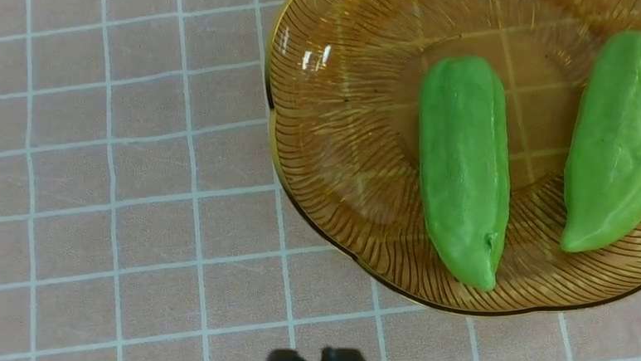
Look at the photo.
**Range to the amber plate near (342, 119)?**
43.5 cm

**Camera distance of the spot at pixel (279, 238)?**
41.6 cm

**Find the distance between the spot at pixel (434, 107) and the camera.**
39.1 cm

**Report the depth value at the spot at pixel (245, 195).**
42.5 cm

